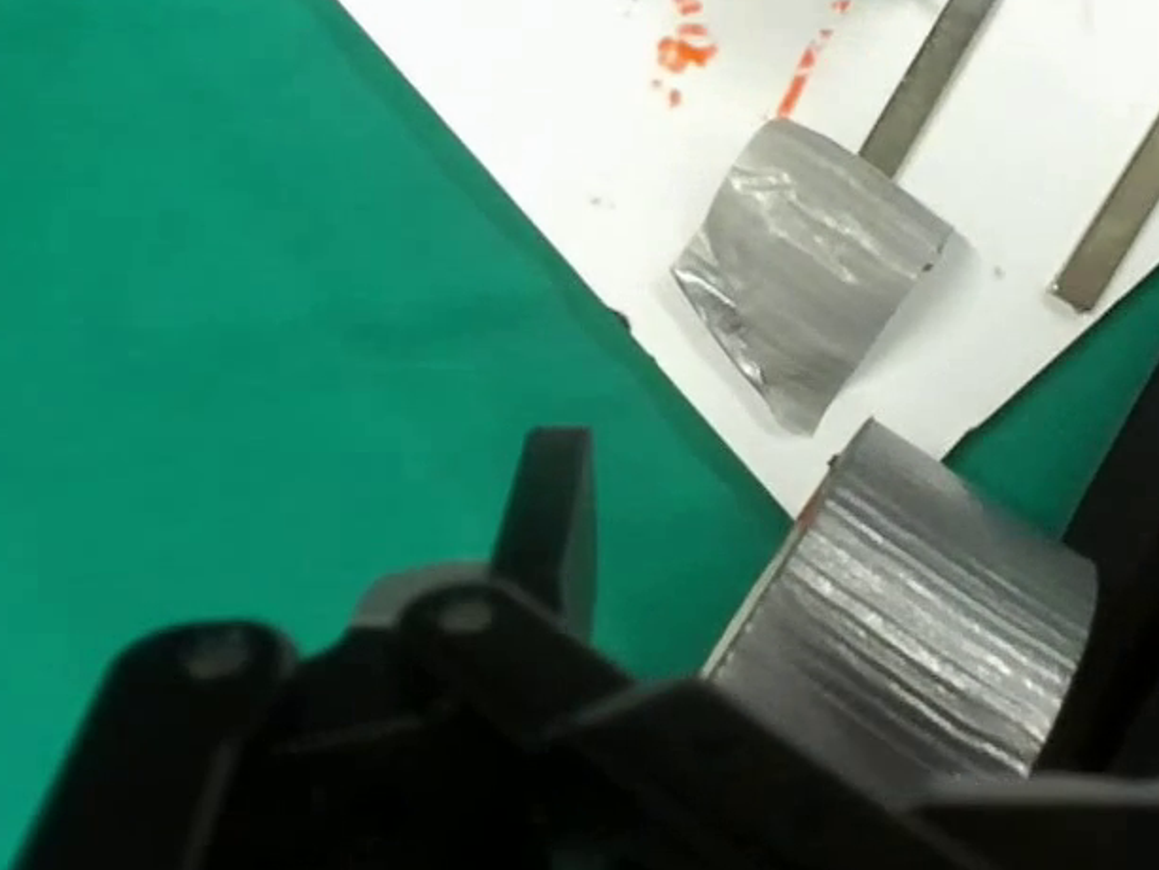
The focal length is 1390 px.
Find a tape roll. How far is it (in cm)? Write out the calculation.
Position in the image: (900, 647)
Edges: (782, 548), (1054, 724)
Size in pixels = √((1054 - 782)² + (724 - 548)²) = 324 px
Real size ≈ 5.1 cm
Depth = focal length × real size / size in pixels = 1390 × 5.1 / 324 = 21.9 cm
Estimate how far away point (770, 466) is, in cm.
31.6
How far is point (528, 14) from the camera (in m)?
0.330
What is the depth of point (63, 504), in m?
0.325
